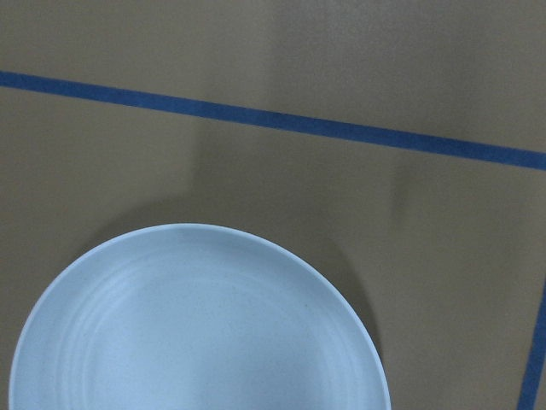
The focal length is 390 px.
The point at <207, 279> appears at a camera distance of 24.8 centimetres.
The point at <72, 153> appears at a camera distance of 25.4 centimetres.
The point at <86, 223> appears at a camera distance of 25.7 centimetres.
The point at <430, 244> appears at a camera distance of 23.9 centimetres.
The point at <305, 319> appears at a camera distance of 24.1 centimetres.
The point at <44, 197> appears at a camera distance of 25.8 centimetres.
